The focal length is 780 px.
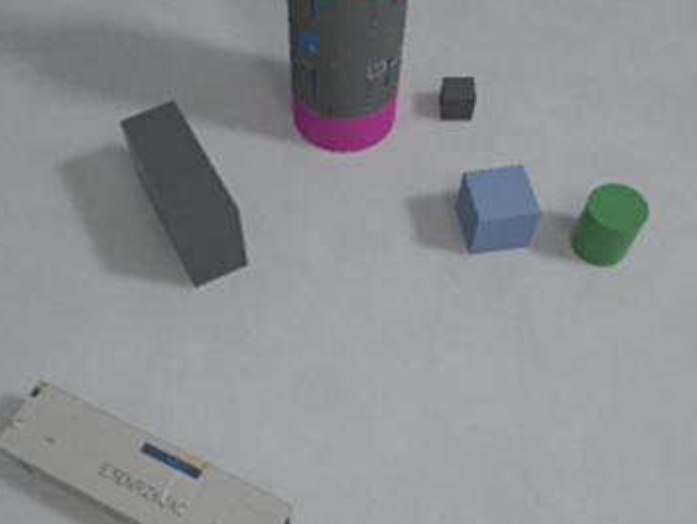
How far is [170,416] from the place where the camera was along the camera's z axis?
1.707 feet

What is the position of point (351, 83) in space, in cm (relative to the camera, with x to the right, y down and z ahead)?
(0.2, -13.2, 58.6)

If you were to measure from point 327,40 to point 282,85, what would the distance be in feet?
0.476

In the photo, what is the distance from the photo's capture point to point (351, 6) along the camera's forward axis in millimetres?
527

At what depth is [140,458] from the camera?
1.521ft

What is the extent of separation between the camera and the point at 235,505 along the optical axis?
45.0cm

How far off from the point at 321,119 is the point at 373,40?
8.7 cm

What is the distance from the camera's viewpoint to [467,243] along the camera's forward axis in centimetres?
59.7

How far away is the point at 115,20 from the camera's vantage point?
2.412ft

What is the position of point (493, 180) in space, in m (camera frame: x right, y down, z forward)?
(0.105, -0.059, 0.580)

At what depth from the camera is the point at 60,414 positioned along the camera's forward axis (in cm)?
47.7

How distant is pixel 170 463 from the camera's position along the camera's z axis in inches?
18.20

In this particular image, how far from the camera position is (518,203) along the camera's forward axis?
56.9 centimetres

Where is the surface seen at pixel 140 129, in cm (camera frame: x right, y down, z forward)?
(-15.4, -9.8, 56.8)

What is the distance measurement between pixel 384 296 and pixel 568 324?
131 millimetres
